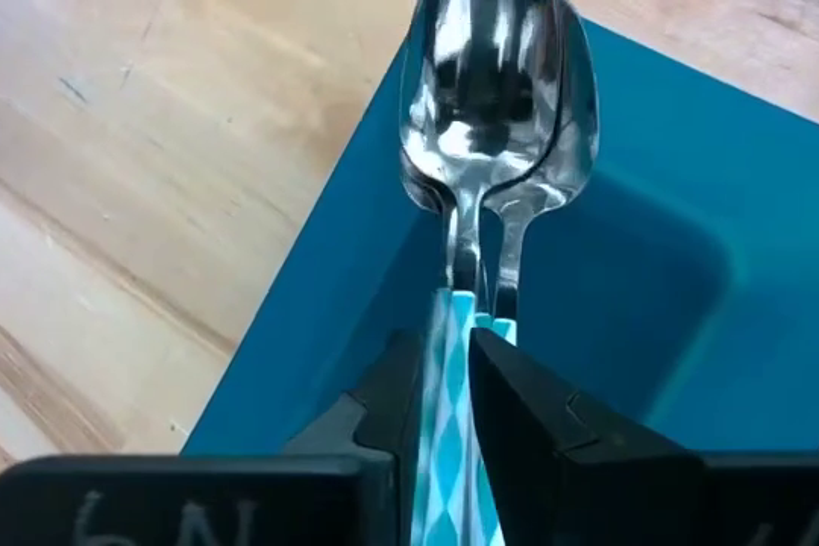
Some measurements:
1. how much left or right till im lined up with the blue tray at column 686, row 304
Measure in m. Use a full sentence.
For the fingers to line up with the blue tray at column 686, row 304, the hand should shift 0.084 m to the right.
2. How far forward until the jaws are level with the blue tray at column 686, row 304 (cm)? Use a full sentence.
The forward distance from the fingertips along the tool axis to the blue tray at column 686, row 304 is 5.7 cm.
